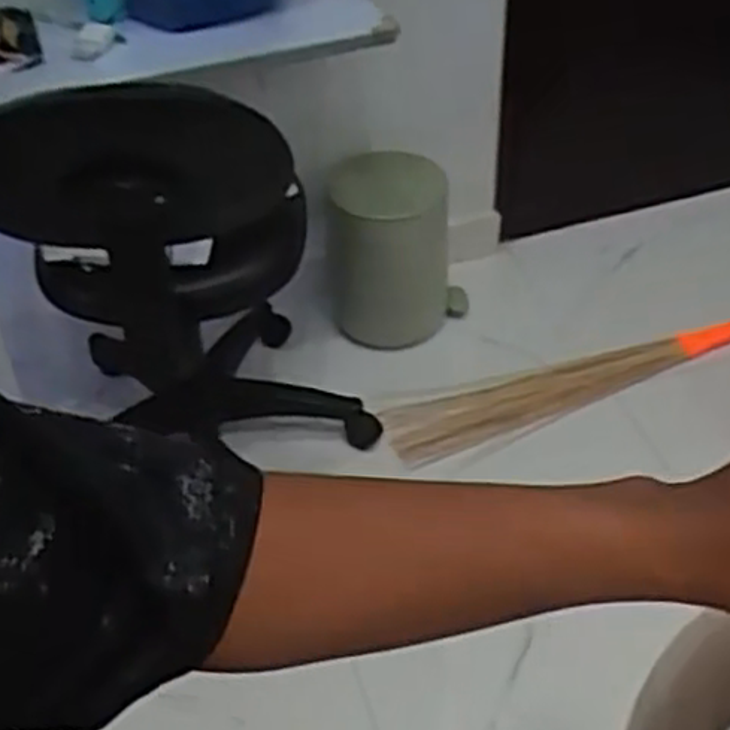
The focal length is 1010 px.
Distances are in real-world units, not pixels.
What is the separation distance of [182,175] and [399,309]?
854 mm

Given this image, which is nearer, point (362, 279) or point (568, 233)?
point (362, 279)

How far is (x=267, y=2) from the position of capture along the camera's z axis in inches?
58.35

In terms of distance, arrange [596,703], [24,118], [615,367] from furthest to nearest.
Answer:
[615,367]
[596,703]
[24,118]

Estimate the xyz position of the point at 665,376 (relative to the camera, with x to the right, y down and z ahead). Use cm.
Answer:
(54.7, 2.1, 187.7)

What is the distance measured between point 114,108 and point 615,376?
1115mm

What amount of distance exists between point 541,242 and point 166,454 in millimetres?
1875

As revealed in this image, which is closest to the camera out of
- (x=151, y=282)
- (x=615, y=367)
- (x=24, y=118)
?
(x=24, y=118)

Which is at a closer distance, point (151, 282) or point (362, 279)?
point (151, 282)

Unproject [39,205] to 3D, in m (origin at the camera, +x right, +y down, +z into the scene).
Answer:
(-0.376, -0.185, 1.150)

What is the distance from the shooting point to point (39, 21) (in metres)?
1.479

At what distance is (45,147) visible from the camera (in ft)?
3.544

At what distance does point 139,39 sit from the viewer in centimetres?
145.2

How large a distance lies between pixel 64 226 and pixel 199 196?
180 mm

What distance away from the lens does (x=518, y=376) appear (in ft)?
6.002

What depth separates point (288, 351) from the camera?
197.0cm

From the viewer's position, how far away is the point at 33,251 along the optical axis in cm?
139.7

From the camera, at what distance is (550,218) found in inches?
86.41

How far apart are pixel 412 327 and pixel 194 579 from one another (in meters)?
1.575

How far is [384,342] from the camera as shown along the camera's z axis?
6.405 ft

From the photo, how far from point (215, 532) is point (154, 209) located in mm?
831

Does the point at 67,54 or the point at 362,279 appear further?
the point at 362,279

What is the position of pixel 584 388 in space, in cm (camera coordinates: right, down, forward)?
(39.3, 4.2, 183.8)
